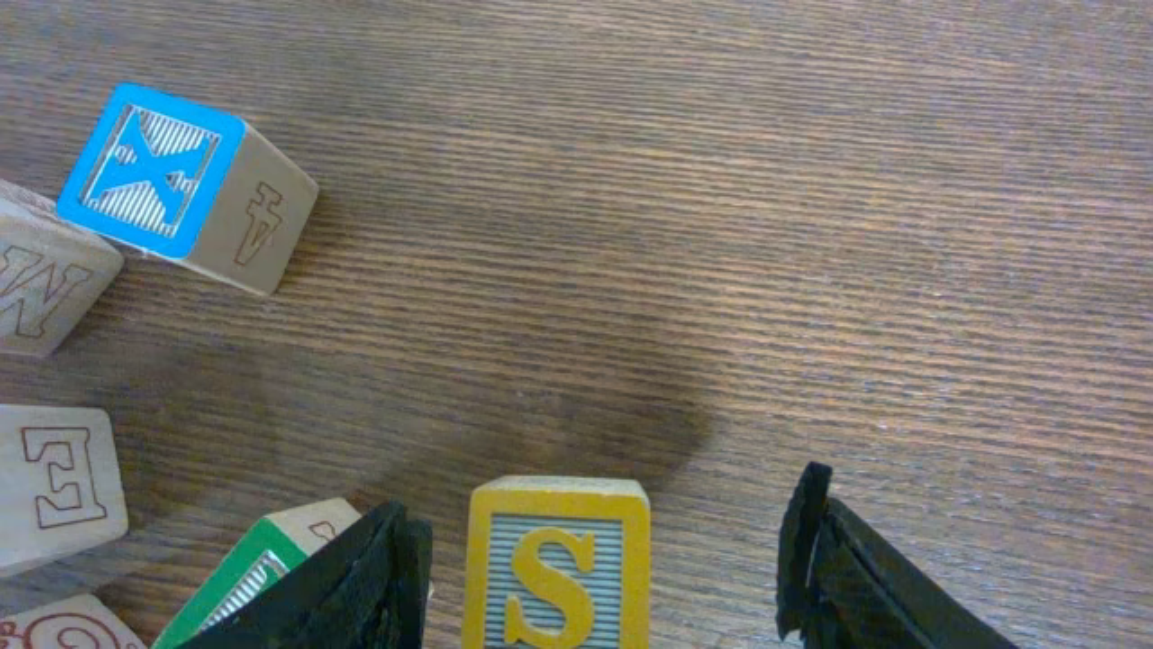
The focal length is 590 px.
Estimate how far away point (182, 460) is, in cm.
13.7
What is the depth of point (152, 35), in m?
0.159
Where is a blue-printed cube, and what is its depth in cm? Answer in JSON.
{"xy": [186, 188], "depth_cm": 11.5}
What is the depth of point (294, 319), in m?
0.142
